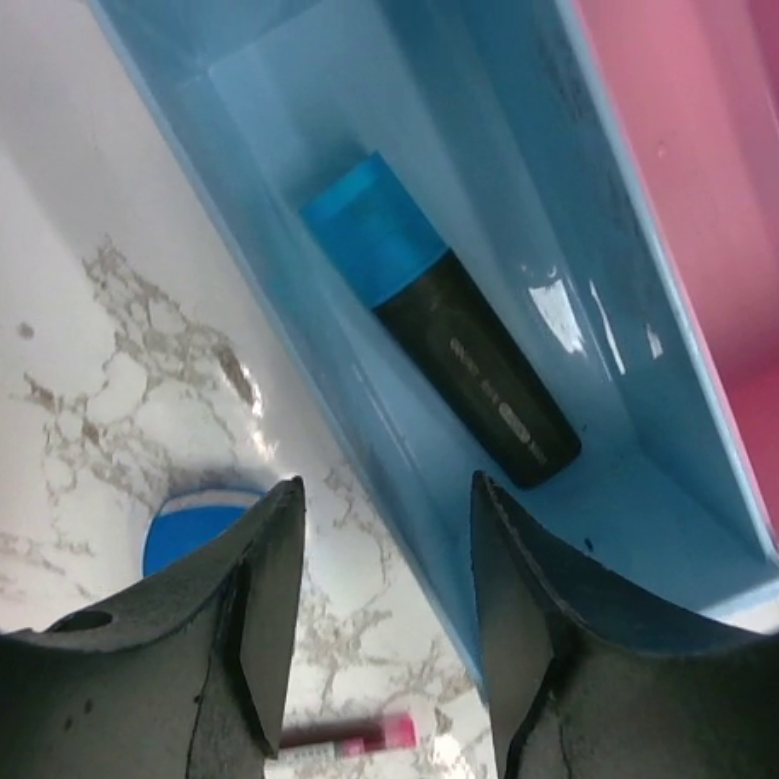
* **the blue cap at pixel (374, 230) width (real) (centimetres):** 2.7
